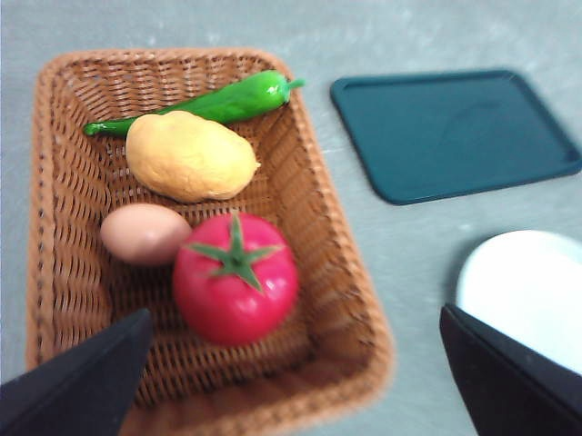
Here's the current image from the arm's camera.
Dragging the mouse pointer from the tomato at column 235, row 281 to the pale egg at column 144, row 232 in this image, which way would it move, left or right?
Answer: left
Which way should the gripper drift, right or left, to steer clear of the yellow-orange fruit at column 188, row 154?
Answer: right
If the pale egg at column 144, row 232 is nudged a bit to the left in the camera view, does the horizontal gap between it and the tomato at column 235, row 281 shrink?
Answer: no
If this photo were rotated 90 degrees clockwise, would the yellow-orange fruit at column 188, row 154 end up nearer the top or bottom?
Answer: top
